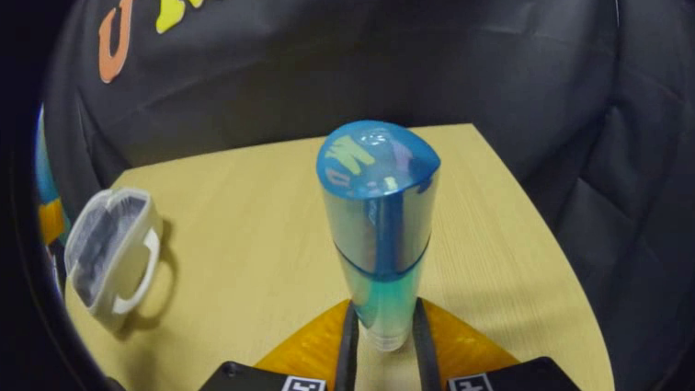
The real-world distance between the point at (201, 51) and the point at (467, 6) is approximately 584 mm.
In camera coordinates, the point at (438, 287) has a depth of 304 mm.
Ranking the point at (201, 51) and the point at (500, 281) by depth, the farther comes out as the point at (201, 51).
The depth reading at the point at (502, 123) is 629 mm.
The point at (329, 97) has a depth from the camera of 629 mm.
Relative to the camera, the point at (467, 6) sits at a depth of 457 mm.
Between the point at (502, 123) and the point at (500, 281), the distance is 496 mm.
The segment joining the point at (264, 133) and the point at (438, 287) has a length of 578 mm.
